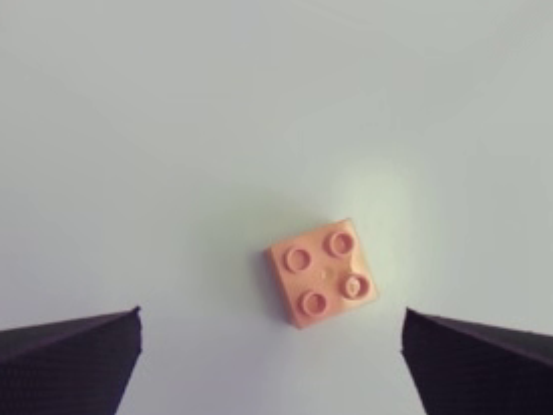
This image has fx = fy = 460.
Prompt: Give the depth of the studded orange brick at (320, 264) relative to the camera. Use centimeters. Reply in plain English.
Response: From the lens, the studded orange brick at (320, 264) is about 15.9 centimeters away.

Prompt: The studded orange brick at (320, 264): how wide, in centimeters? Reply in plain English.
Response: The real-world width of the studded orange brick at (320, 264) is close to 3.2 centimeters.

